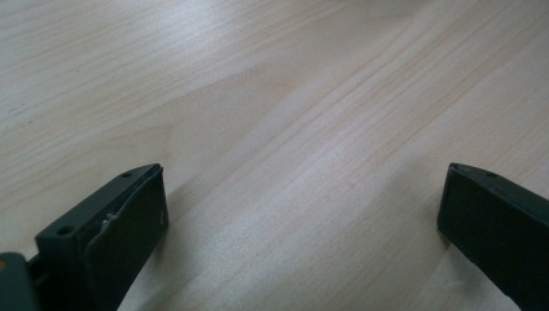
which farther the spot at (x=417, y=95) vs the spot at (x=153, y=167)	spot at (x=417, y=95)
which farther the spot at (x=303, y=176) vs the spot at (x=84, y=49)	spot at (x=84, y=49)
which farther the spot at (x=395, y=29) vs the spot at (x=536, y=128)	spot at (x=395, y=29)
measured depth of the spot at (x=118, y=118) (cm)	12.2
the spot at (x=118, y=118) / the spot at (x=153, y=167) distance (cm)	5.4
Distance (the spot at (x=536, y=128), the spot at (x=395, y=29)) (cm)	7.8
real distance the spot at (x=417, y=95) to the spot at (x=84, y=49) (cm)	16.1
